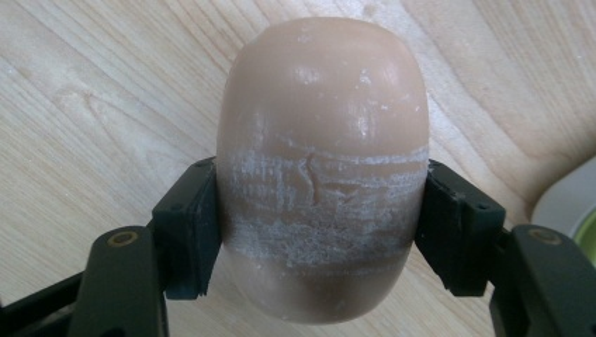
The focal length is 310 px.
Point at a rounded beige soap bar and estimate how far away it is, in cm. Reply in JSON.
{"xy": [324, 129], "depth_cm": 6.5}
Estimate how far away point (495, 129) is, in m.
0.126
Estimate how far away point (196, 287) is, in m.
0.071
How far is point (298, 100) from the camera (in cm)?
6.4
